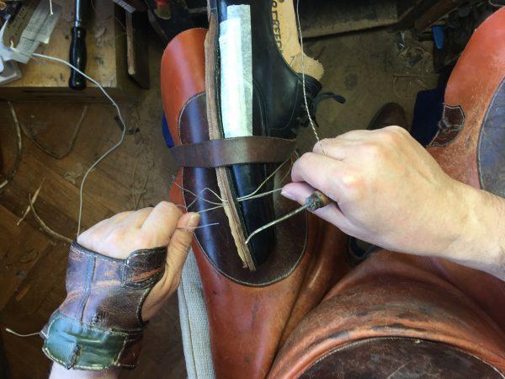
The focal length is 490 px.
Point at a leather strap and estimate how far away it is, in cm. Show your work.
Location: (234, 151)
Opposite edges: (173, 156), (295, 147)
Size in pixels = sqrt((295 - 173)**2 + (156 - 147)**2) = 122 px
True size ~ 9.5 cm
Depth = focal length * true size / size in pixels = 490 * 9.5 / 122 = 38.2 cm
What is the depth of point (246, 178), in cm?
37.7
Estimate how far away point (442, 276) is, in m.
0.370
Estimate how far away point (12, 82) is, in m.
0.495
